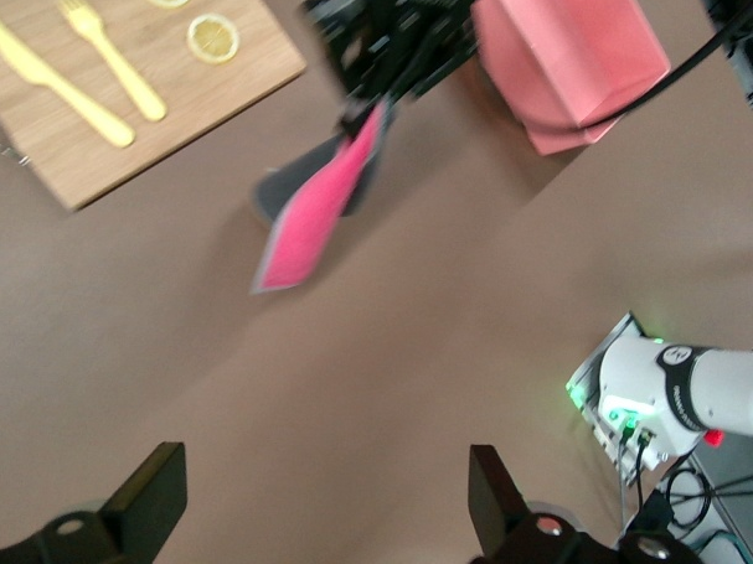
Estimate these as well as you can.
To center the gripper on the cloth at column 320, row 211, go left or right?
left
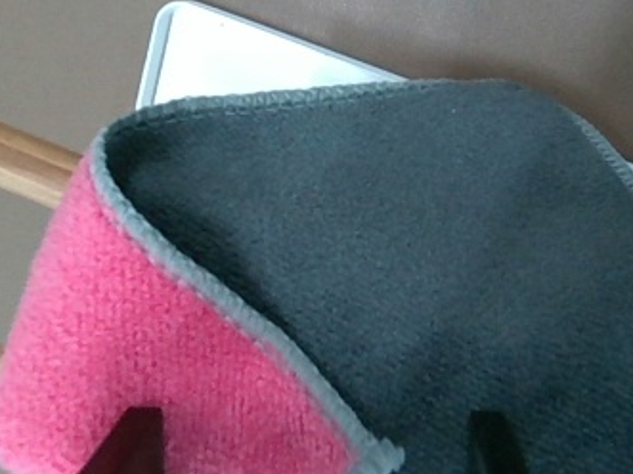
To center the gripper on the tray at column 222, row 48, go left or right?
left
